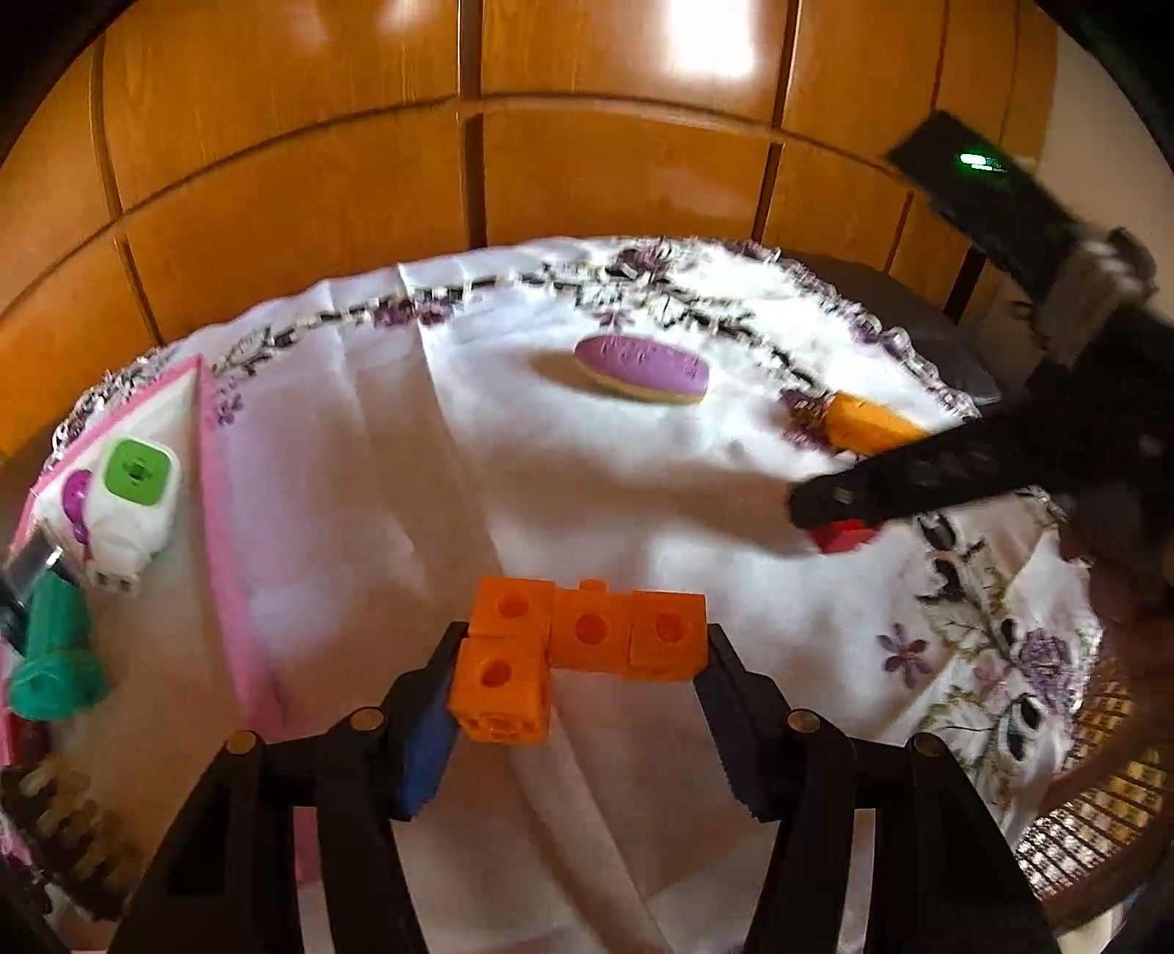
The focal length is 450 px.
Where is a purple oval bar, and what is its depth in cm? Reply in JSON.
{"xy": [643, 368], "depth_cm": 22.0}
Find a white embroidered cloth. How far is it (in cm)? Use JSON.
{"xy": [588, 478], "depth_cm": 19.6}
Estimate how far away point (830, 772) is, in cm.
5.8
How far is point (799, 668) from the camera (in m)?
0.143
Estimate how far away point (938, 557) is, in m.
0.176
